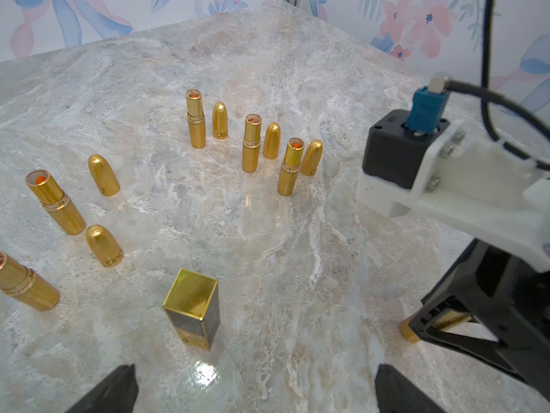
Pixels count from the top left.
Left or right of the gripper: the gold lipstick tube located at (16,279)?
From what I can see, left.

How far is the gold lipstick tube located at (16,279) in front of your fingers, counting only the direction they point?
Close to 0.070 metres.

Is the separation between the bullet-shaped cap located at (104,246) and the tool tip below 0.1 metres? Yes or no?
No

